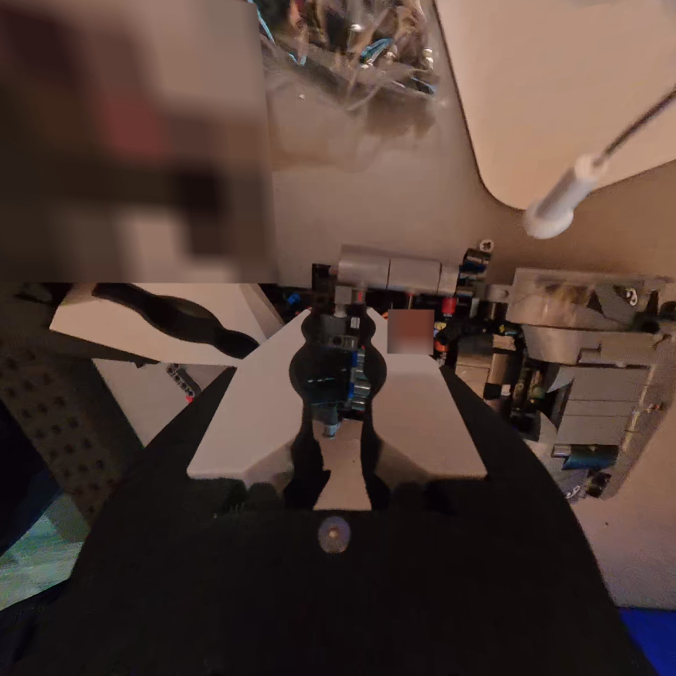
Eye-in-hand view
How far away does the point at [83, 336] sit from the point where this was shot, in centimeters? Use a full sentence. In camera coordinates, the point at [83, 336] has a depth of 11.3 cm.
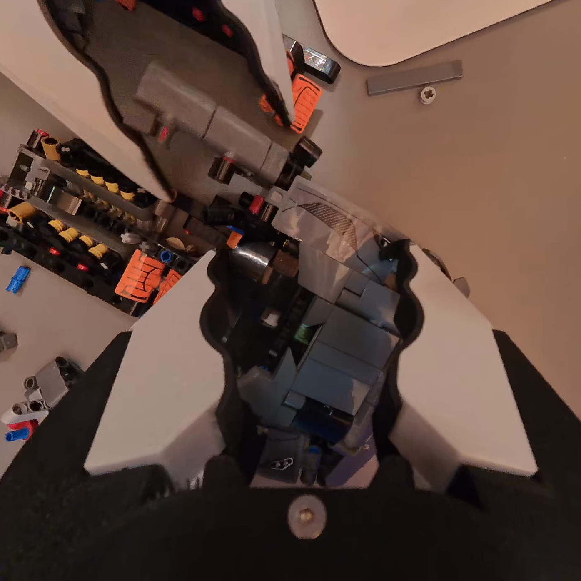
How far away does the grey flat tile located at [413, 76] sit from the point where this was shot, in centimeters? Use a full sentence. In camera coordinates, the grey flat tile located at [413, 76] has a depth of 16.6 cm.
